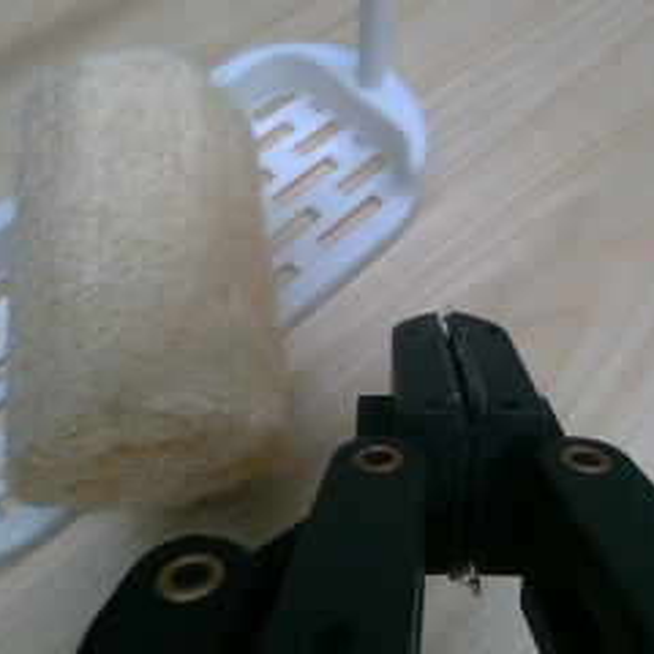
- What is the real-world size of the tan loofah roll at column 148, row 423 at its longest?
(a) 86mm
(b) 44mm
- a
